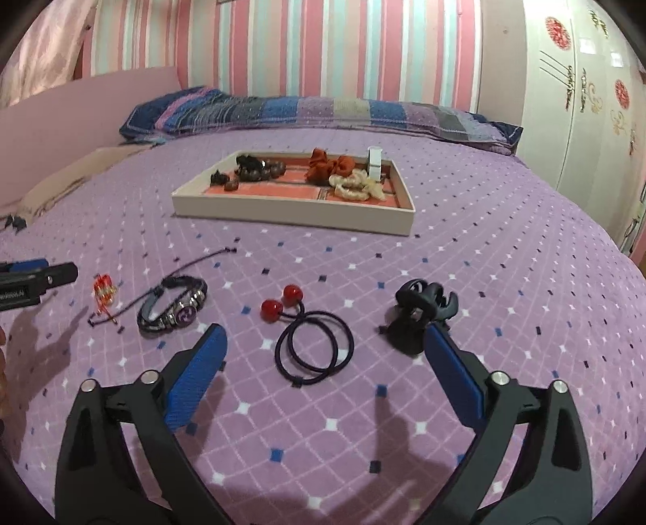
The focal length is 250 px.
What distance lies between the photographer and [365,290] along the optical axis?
0.706 feet

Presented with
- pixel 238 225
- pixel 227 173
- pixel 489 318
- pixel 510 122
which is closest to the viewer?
pixel 489 318

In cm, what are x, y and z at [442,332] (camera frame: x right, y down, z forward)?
(5.1, 3.2, 9.4)

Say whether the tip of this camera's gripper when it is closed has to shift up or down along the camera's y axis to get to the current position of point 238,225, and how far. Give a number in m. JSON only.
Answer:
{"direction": "up", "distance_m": 0.077}

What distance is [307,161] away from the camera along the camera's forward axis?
1.599 feet

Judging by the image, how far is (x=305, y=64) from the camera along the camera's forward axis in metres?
1.324

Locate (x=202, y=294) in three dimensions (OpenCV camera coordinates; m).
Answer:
(-0.096, 0.030, 0.182)

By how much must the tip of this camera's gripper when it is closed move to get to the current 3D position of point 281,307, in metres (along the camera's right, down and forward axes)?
(-0.032, 0.002, 0.054)

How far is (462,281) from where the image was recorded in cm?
22.6

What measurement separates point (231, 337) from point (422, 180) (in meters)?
0.463

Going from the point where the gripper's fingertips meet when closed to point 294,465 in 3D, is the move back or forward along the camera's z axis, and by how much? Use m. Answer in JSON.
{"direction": "back", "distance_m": 0.031}

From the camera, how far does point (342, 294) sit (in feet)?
0.689

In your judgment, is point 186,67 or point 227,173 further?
point 186,67

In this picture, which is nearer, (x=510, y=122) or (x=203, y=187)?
(x=203, y=187)

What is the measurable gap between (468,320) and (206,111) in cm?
139.6

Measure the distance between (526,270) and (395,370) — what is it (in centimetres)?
23.1

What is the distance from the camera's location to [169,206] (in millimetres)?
358

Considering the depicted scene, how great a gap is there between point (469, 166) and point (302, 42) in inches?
56.91

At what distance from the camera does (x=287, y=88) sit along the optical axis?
4.729ft

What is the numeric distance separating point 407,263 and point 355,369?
13.8 centimetres

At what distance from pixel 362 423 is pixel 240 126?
1206mm

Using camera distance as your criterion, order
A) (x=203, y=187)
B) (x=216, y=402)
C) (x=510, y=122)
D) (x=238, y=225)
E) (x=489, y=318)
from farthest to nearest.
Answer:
(x=510, y=122)
(x=203, y=187)
(x=238, y=225)
(x=489, y=318)
(x=216, y=402)

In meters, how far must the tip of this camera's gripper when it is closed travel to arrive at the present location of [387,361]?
0.061

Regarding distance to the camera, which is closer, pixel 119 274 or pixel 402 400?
pixel 402 400

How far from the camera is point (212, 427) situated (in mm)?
111

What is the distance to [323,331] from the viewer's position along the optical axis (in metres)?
0.176

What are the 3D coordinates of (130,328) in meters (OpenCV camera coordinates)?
(-0.164, 0.061, 0.161)
